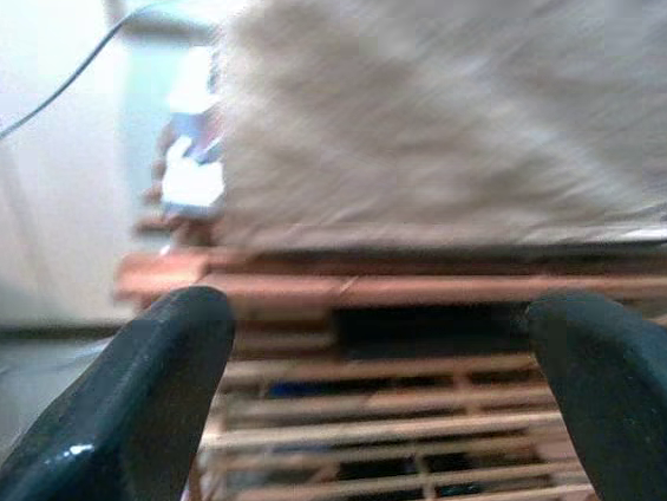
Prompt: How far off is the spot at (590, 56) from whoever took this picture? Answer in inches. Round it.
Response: 11 inches.

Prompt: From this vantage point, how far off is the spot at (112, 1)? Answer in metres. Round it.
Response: Depth: 0.62 metres.

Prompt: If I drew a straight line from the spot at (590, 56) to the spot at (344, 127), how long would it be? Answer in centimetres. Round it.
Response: It comes to 15 centimetres.

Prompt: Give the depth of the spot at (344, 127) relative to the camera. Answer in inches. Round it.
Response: The depth is 11 inches.

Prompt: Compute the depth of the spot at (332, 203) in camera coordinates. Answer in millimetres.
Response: The spot at (332, 203) sits about 319 millimetres away.

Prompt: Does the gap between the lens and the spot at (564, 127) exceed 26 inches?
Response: no

